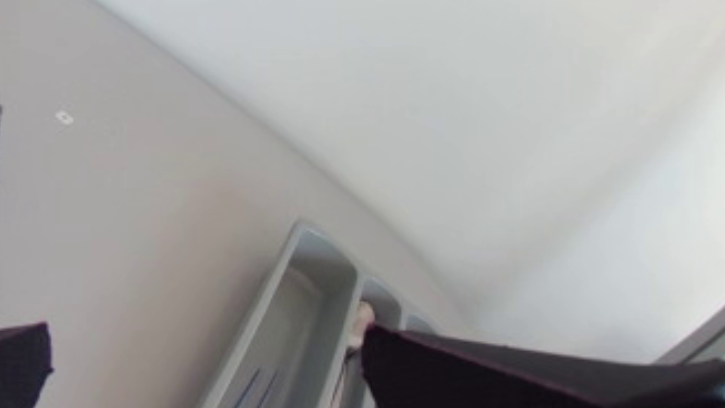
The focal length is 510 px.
**Taking depth into account, what's the distance between the spot at (x=318, y=342) and the spot at (x=131, y=56)?**
45.1 centimeters

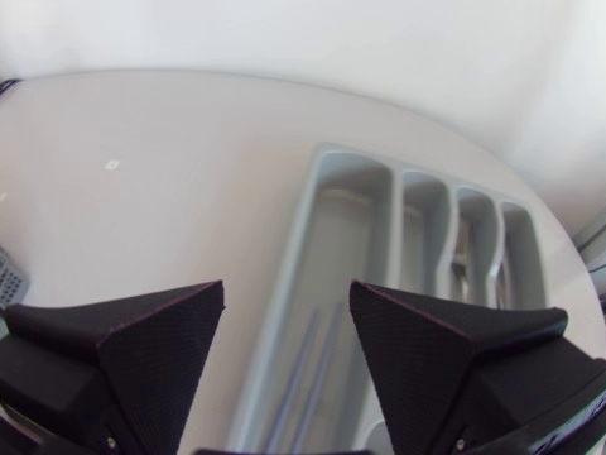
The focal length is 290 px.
**Taking depth into account, what's the distance between the spot at (x=168, y=197) and the spot at (x=374, y=262)?**
23.2 centimeters

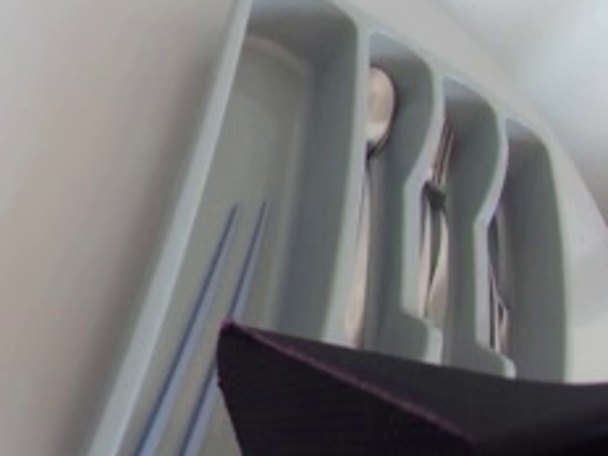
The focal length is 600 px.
**Taking depth into account, what's the distance between the spot at (x=11, y=98) and the spot at (x=192, y=11)?**
15.7 centimeters

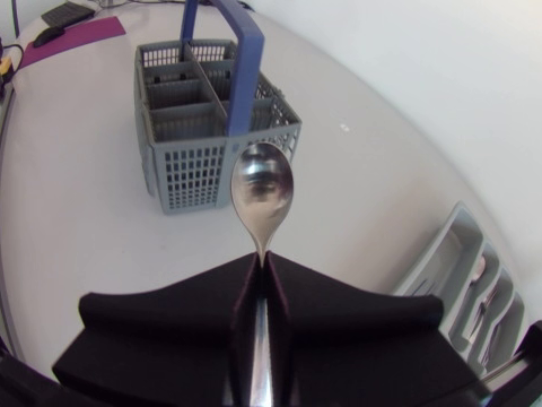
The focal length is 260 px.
**Taking depth into account, what's the distance between the spot at (x=114, y=131) and the spot at (x=111, y=85)?**
14.9 centimeters

